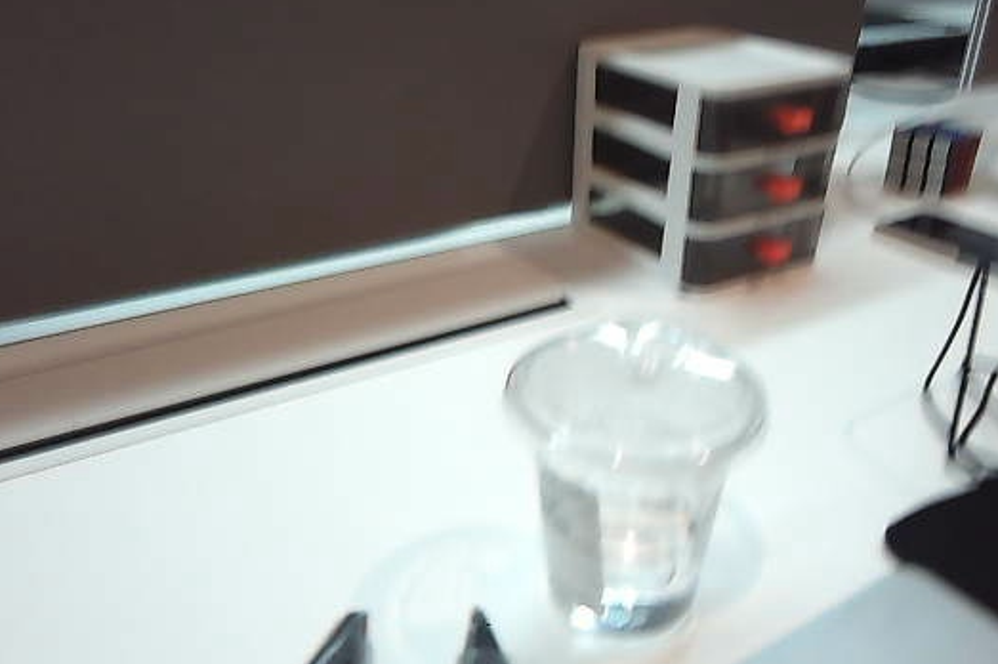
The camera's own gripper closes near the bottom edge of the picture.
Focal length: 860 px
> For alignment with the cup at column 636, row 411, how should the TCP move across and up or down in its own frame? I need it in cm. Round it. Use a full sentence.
To line the gripper up with the cup at column 636, row 411 in its own frame, it should move 5 centimetres to the right and 10 centimetres down.
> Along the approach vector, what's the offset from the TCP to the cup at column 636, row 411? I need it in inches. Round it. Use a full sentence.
To be level with the cup at column 636, row 411, the gripper must still advance 7 inches.
